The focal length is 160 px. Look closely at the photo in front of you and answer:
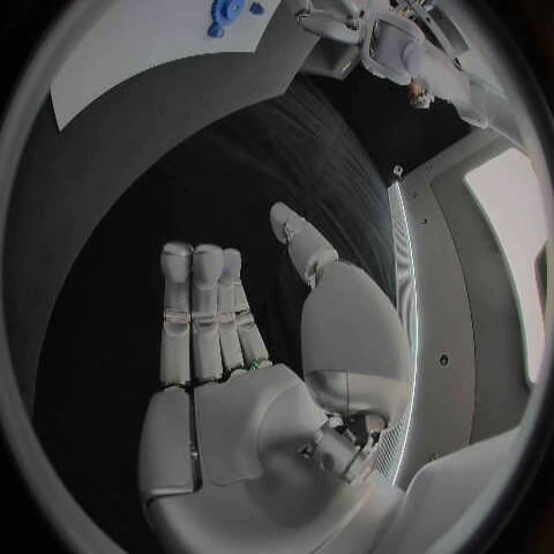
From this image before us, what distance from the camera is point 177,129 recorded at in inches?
9.06

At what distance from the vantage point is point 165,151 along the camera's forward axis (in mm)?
244

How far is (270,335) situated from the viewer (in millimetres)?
559

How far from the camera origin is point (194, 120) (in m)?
0.258
